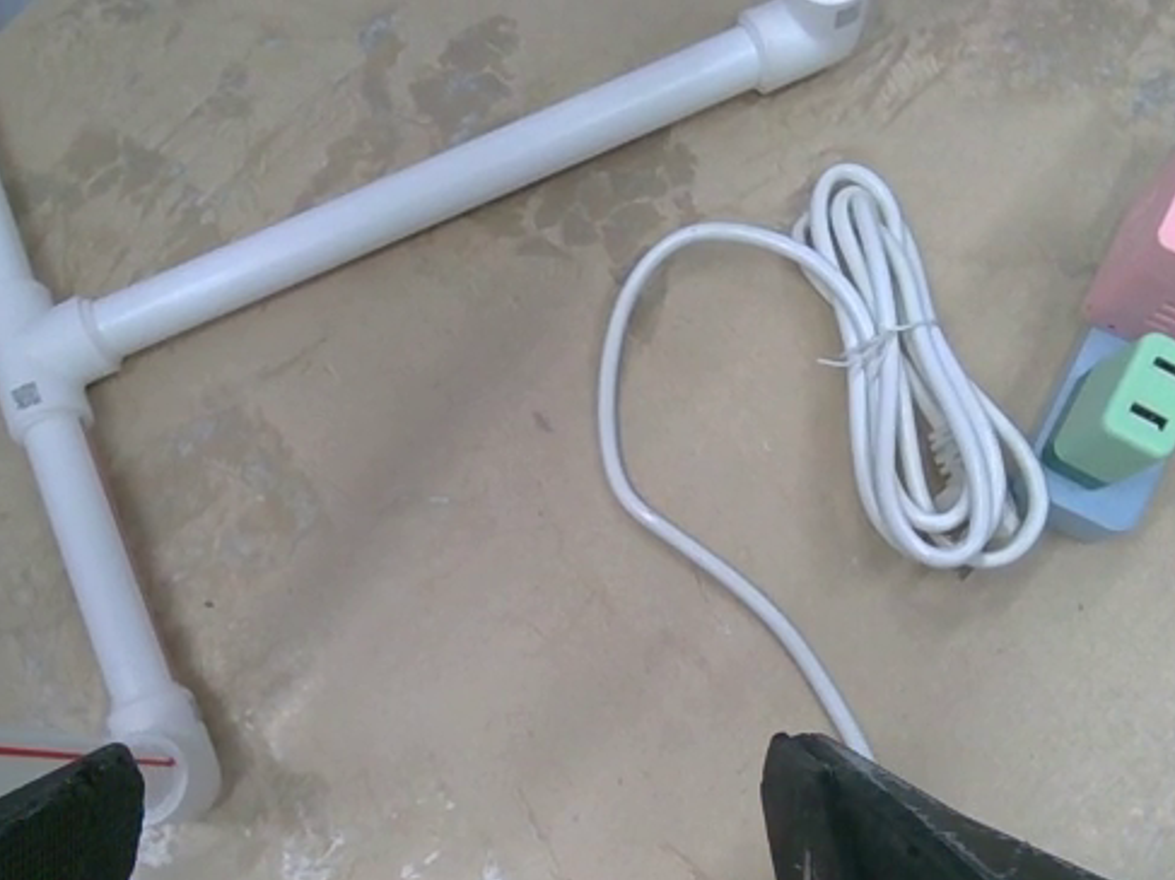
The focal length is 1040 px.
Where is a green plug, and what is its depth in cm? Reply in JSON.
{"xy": [1120, 427], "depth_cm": 33.2}
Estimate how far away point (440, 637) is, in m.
0.41
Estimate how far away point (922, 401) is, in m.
0.39
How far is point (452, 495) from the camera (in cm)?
42.5
